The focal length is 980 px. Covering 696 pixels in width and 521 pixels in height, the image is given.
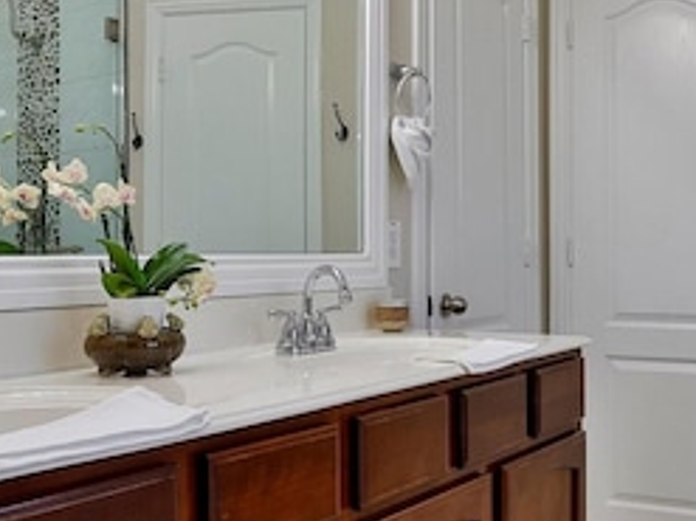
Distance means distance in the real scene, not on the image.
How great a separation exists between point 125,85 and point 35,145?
0.23 meters

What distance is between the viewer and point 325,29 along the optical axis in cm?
239

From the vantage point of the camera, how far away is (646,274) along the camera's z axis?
10.6 feet

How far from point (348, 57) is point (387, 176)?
1.06 feet

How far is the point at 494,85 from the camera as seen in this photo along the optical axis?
309cm

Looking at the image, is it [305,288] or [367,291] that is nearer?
[305,288]

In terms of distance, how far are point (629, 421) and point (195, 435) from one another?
2.38 m

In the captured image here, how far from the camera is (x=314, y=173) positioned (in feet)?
7.74

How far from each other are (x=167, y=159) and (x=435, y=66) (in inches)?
41.5

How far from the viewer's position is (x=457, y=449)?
1.79 meters

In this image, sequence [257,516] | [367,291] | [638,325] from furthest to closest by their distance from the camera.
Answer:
[638,325] → [367,291] → [257,516]

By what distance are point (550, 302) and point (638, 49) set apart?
93cm

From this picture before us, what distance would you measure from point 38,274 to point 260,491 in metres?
0.62

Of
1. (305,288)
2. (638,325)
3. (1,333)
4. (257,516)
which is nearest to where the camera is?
(257,516)

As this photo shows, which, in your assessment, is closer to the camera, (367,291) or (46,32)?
(46,32)

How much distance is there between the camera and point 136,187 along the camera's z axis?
1.91 metres

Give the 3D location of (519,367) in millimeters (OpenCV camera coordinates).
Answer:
(365, 225, 2024)

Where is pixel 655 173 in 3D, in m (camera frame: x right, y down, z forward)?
(1.05, -0.30, 3.21)

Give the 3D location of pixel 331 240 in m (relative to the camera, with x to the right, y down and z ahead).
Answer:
(-0.03, -0.05, 2.41)

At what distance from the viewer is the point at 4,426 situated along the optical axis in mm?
1375

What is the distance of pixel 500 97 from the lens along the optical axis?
313cm

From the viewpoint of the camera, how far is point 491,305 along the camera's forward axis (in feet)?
10.0

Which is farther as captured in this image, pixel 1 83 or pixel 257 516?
pixel 1 83
